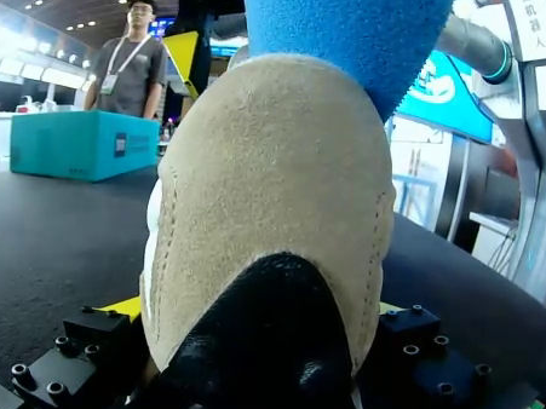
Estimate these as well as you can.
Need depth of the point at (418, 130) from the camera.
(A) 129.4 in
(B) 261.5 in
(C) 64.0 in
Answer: A
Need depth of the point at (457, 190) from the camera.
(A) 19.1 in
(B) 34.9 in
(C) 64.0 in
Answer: C
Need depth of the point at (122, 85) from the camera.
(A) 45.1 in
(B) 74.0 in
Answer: A
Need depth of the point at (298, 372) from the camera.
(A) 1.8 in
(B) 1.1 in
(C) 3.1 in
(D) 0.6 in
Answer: A
